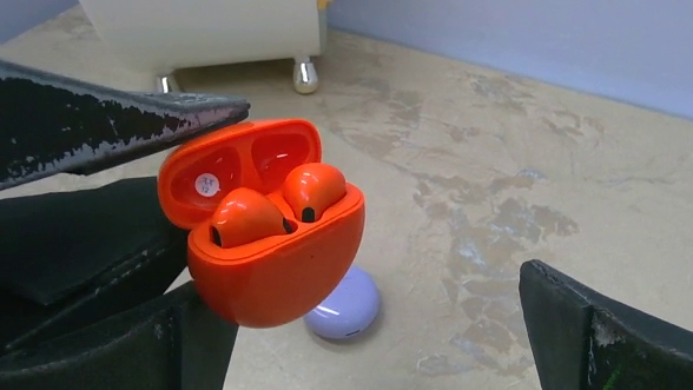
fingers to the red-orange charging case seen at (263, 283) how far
Approximately 5.1 cm

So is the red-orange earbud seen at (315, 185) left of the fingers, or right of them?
Left

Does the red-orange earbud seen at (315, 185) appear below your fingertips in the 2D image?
No

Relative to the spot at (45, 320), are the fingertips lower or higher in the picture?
Higher

